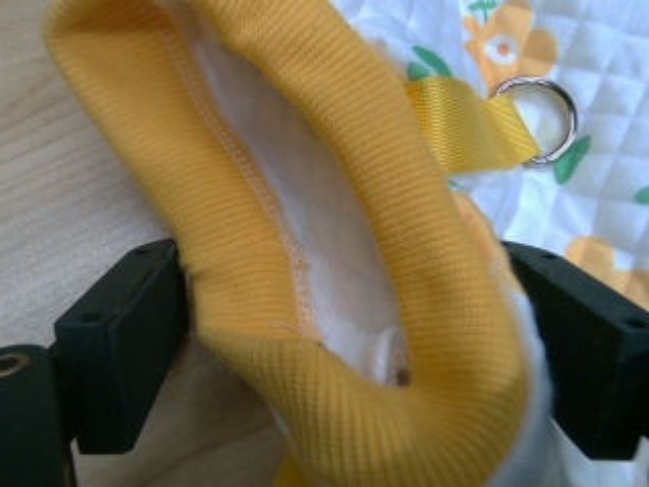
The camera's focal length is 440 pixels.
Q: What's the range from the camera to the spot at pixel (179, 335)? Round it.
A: 9 cm.
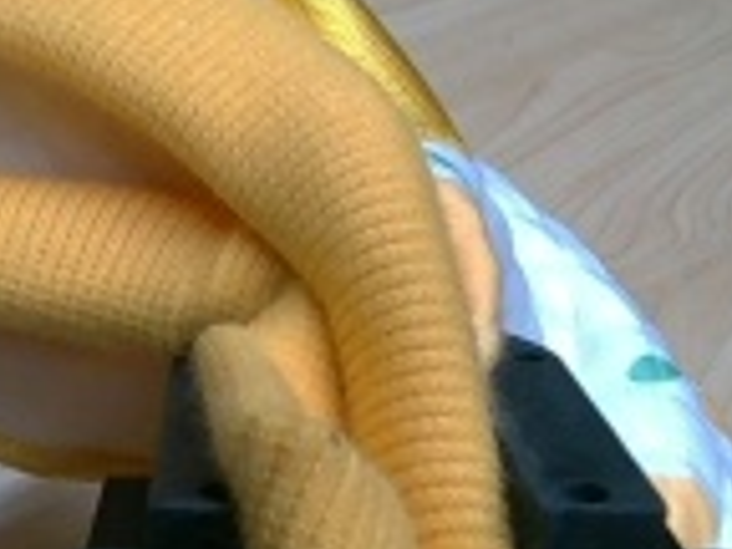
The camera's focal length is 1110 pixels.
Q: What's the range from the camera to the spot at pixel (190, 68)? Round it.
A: 9 cm.
